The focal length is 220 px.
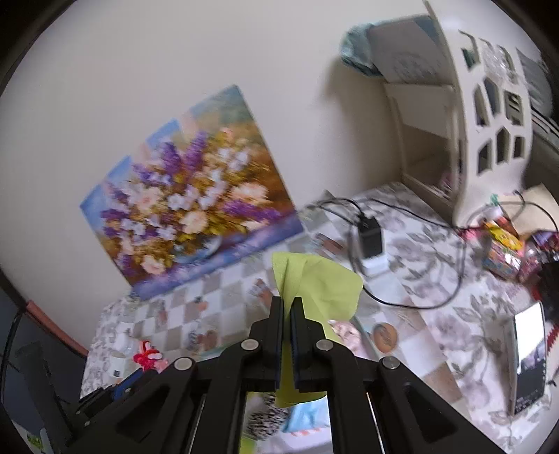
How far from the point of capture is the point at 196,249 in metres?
0.54

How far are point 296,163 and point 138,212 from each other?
17.61 inches

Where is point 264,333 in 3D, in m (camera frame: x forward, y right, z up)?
(0.089, -0.008, -0.039)

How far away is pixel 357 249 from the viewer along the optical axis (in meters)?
0.40

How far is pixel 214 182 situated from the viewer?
0.47m

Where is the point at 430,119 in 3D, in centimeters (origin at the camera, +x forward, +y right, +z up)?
(32.7, 32.2, 27.6)

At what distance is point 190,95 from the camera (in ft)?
1.25

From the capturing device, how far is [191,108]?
1.259 ft

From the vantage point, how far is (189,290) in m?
0.56

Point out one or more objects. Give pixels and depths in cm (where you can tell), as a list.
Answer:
- white shelf [472,122]
- lit screen [529,353]
- lime green sheet [314,283]: 12.8 cm

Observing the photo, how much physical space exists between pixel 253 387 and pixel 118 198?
620 millimetres

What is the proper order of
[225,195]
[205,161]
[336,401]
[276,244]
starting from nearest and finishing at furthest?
[336,401] < [205,161] < [225,195] < [276,244]

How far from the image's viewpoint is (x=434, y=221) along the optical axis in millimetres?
395

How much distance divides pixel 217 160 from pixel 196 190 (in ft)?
0.29

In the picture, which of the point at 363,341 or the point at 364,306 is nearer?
the point at 363,341

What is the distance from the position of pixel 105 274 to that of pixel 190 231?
51.4 cm

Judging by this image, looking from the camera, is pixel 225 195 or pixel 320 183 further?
pixel 320 183

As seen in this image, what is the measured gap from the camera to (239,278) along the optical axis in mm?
512
